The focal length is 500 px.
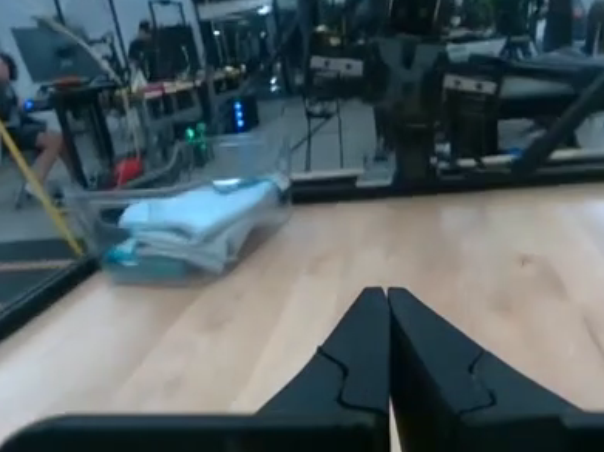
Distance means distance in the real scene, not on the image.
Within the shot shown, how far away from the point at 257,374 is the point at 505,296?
0.208 metres

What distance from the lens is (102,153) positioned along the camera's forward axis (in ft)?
13.498

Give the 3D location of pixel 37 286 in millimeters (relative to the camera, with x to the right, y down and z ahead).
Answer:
(-274, 63, 541)

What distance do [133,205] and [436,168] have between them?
0.393m

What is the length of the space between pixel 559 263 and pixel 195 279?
1.161 ft

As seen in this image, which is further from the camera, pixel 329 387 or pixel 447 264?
pixel 447 264

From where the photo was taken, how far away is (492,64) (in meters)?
0.454

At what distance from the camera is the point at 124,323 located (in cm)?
47.1

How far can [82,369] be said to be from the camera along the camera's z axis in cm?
40.7

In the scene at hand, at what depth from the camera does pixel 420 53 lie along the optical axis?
1.433 ft

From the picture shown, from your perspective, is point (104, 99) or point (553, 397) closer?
point (553, 397)

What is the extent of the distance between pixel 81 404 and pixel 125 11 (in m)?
4.831

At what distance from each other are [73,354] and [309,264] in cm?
23.1

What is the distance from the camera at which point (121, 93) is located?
164.81 inches

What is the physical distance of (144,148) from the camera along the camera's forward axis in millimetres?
4340

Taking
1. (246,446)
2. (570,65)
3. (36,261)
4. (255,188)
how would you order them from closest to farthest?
(246,446)
(255,188)
(570,65)
(36,261)

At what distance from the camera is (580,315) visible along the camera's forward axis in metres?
0.354

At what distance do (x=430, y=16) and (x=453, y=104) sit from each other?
0.084 m

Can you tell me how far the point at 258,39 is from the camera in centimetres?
473.1

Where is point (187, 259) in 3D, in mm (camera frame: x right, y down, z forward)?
(-115, 35, 521)

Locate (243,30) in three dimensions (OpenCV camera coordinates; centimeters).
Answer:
(-53.7, -182.2, 469.3)

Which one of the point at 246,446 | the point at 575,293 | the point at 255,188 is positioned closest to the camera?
the point at 246,446

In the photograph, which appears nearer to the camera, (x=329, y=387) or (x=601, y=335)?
(x=329, y=387)
